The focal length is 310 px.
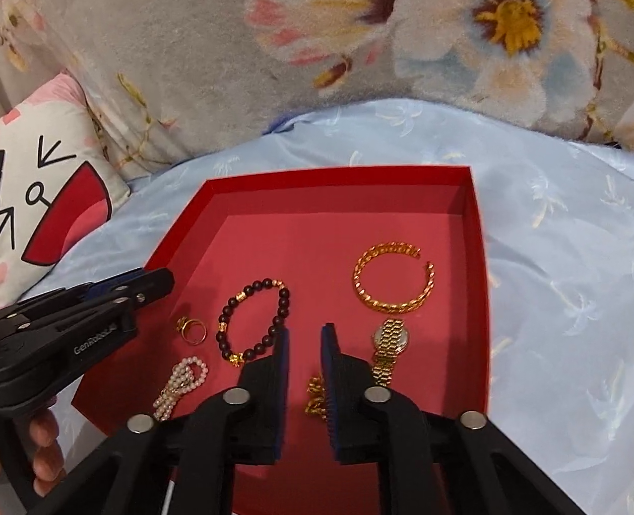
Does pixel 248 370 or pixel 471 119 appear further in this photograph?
pixel 471 119

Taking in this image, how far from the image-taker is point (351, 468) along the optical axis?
5.63 inches

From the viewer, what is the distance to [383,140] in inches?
11.38

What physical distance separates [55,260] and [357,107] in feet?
1.618

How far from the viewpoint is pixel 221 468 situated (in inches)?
2.04

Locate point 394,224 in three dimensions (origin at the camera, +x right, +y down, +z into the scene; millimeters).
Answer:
(64, -27, 250)

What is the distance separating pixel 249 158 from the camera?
362mm

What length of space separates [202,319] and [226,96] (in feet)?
0.915

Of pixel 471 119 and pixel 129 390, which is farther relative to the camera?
pixel 471 119

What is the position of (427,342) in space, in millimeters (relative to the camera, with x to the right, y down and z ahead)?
(69, 53, 181)

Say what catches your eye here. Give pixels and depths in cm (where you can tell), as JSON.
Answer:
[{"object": "gold chain", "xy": [315, 394]}, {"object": "shallow red tray", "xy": [478, 242], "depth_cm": 16.9}, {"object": "dark bead bracelet", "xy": [254, 320]}, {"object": "gold watch", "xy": [390, 349], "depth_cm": 17.9}, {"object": "grey floral blanket", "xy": [201, 46], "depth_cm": 28.4}, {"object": "pale blue satin cloth", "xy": [578, 298]}]

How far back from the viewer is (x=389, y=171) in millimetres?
230

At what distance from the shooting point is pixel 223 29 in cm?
26.3

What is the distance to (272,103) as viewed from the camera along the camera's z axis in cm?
34.7

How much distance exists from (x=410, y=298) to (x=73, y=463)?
30.2cm

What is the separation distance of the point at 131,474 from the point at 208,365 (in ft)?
0.554

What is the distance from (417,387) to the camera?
0.540 feet

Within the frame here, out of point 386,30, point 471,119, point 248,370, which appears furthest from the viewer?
point 471,119
